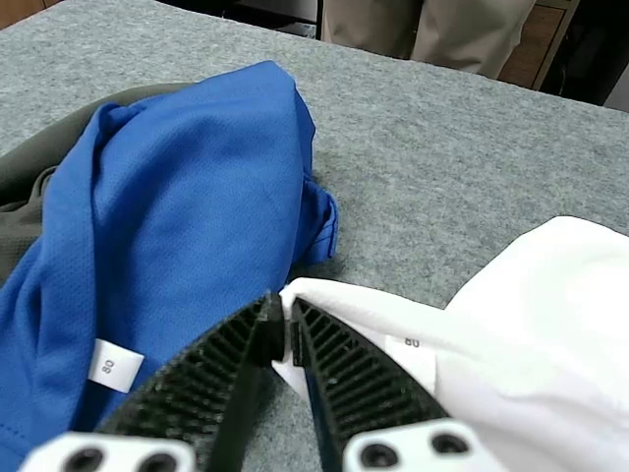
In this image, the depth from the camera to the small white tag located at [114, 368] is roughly 16.5 cm.
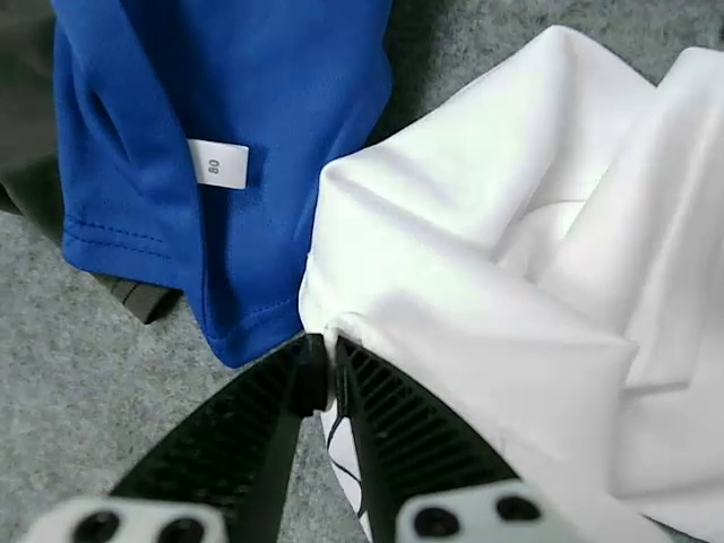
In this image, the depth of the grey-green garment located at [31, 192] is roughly 19.9 cm.
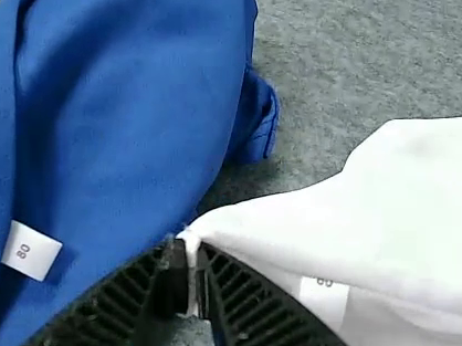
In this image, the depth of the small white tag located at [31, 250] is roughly 16.8 cm.
